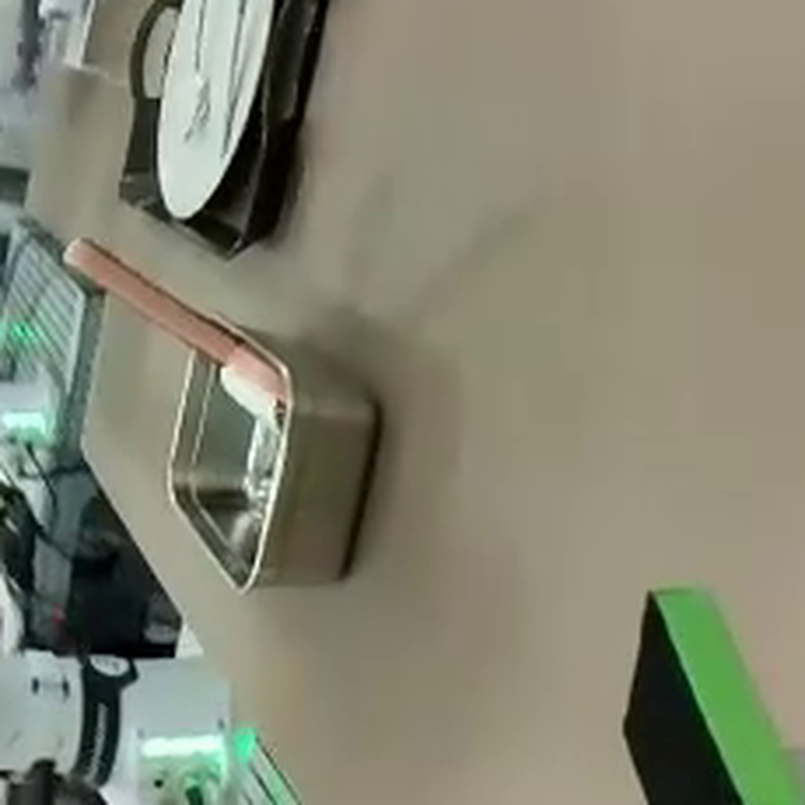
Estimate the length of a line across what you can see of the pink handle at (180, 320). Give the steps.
Physical span ≈ 13.5 cm
Edges: (67, 247), (285, 387)
Span in the image = sqrt((285 - 67)^2 + (387 - 247)^2) = 259 px
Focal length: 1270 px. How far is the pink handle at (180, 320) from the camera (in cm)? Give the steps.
Depth = focal length * physical span / span in the image = 1270 * 13.5 / 259 = 66.2 cm
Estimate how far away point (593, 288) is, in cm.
50.3
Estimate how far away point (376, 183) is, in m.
0.712
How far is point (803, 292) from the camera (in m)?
0.391
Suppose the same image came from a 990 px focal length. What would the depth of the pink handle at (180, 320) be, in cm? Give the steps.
Depth = focal length * physical span / span in the image = 990 * 13.5 / 259 = 51.6 cm
